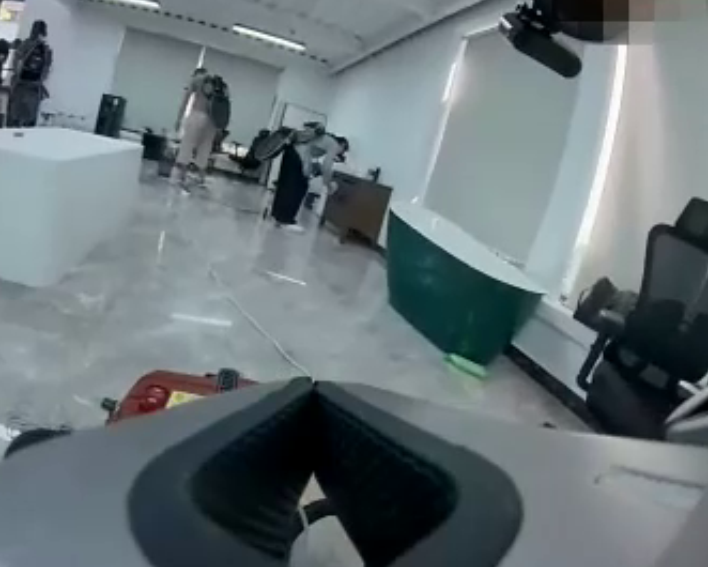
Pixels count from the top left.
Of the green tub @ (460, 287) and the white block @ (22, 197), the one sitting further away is the green tub.
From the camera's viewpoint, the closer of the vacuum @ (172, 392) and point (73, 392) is the vacuum @ (172, 392).
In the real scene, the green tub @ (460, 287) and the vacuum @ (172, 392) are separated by 1.6 meters, point to point.
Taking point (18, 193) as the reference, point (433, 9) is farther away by 1.9 meters.
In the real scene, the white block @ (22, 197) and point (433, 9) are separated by 4.0 meters, point to point.
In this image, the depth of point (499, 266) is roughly 2.0 meters.
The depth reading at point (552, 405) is 1.6 meters.
